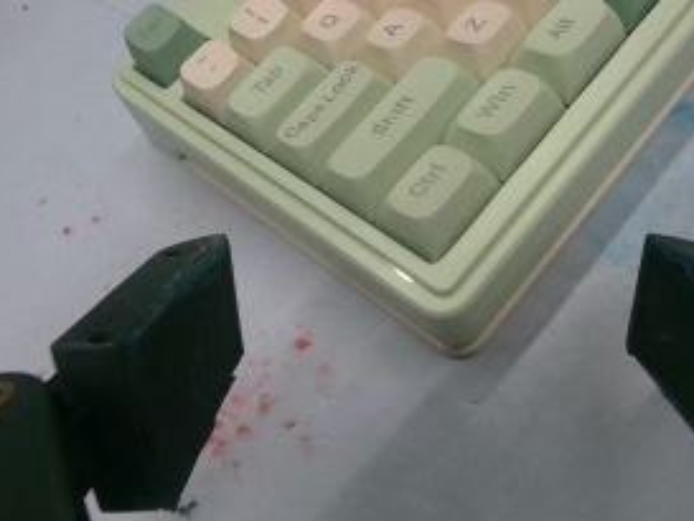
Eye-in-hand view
Query: Looking through the camera, how would the Ctrl key @ (x=446, y=189) have to move, left/right, up/down and forward/back, to end up at the keyboard @ (x=423, y=130)?
Result: 0.2 in to the left, 0.6 in up, 0.4 in forward
Query: Is the Ctrl key @ (x=446, y=189) less than 0.39 in wide from edge to edge? (Y/N)
Result: N
